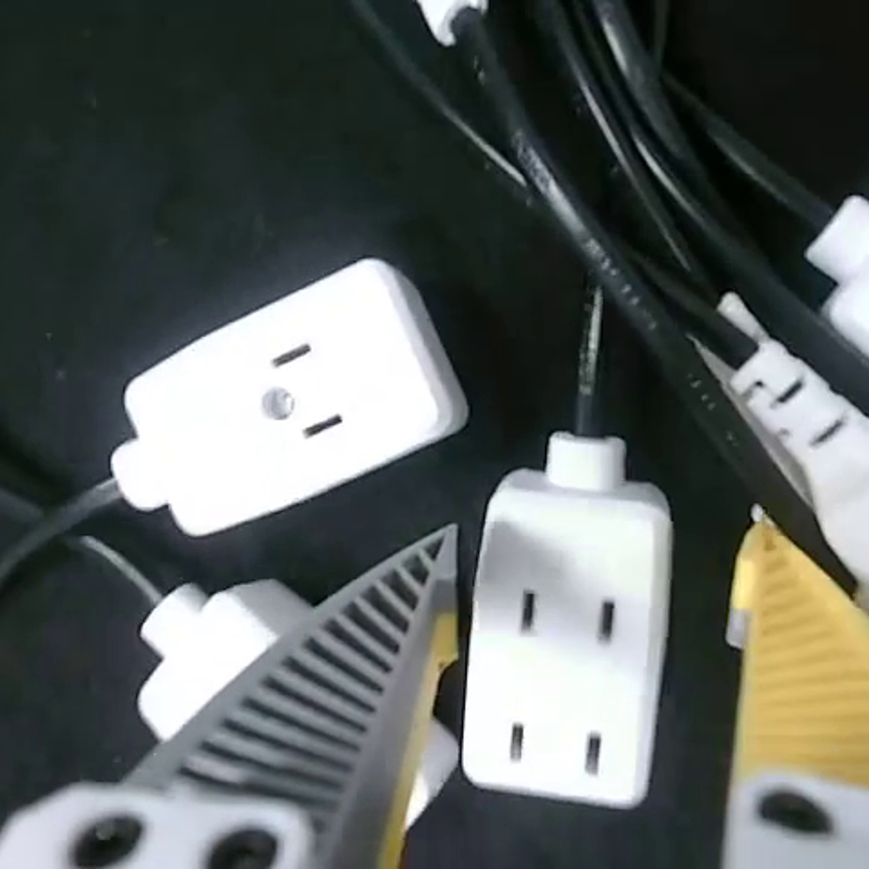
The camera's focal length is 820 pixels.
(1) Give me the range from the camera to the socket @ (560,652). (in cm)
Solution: 12.6 cm
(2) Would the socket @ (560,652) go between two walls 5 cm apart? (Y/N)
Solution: Y
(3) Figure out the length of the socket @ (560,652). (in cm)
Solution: 5.5 cm
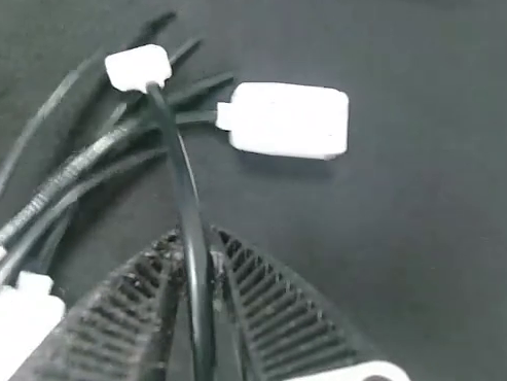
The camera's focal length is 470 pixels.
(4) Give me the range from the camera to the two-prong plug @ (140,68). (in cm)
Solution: 18.9 cm
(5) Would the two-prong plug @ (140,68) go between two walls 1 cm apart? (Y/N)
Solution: N
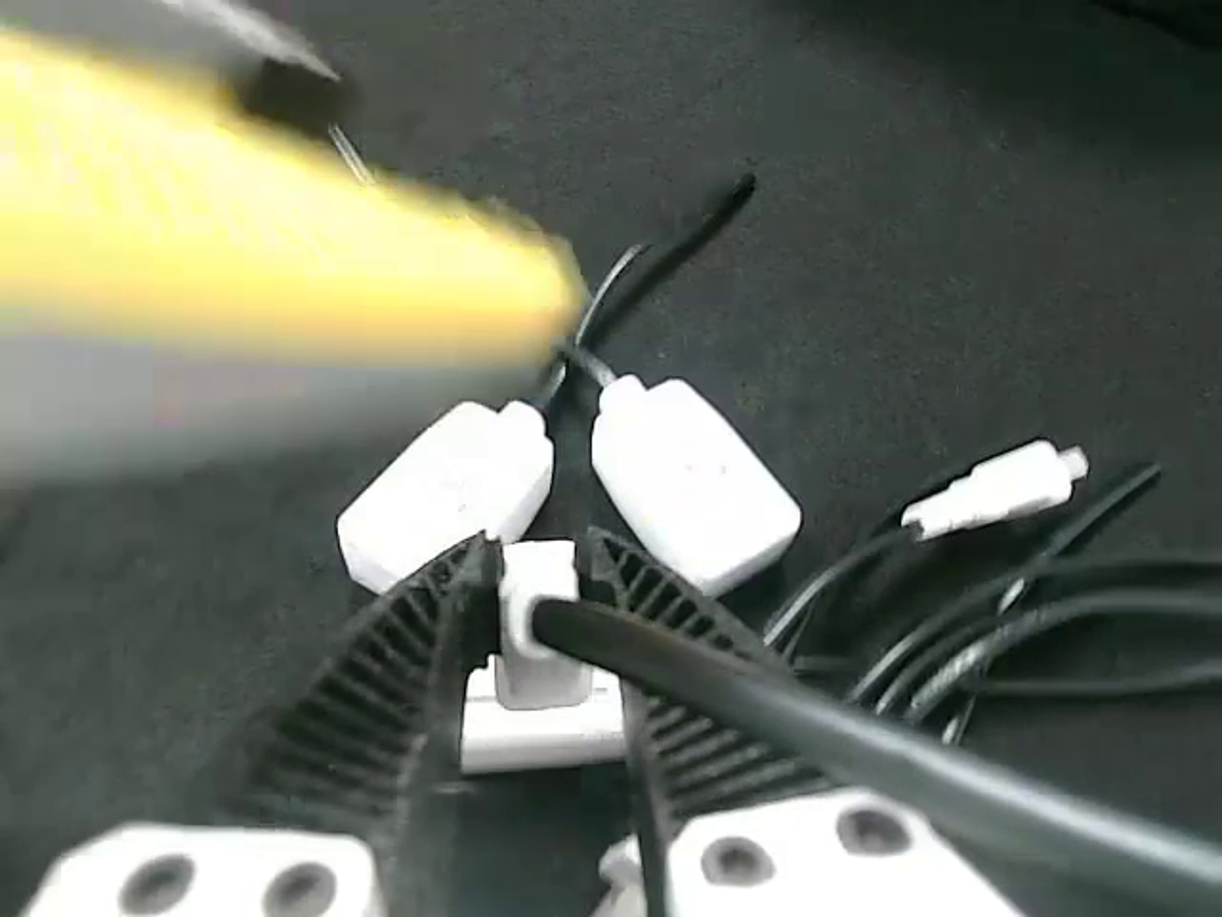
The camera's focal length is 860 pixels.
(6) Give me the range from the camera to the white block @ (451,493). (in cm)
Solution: 19.5 cm
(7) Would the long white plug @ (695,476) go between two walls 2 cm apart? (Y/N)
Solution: N
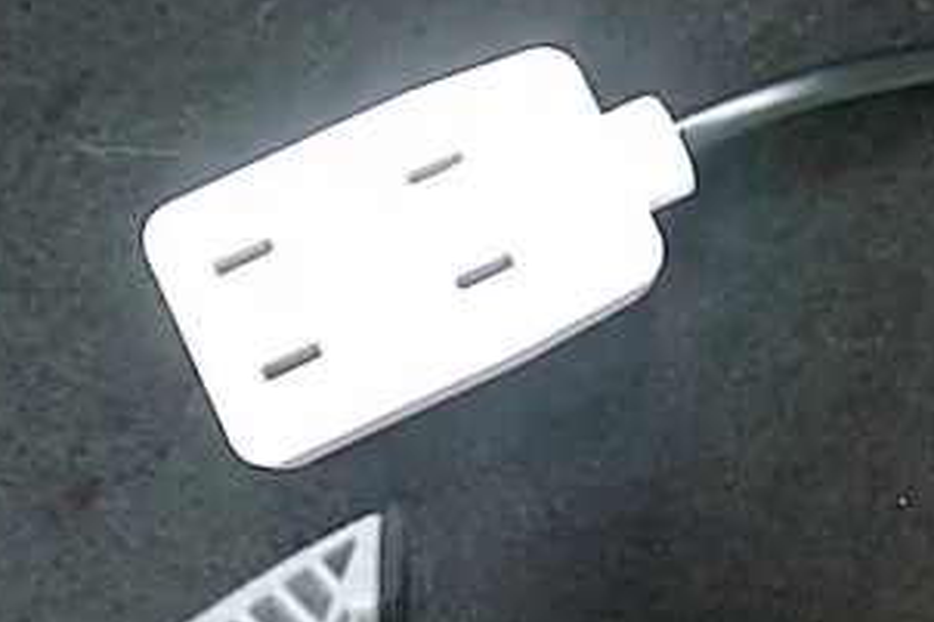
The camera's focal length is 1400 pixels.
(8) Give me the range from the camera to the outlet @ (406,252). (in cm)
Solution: 14.3 cm
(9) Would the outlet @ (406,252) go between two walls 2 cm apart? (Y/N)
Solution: N
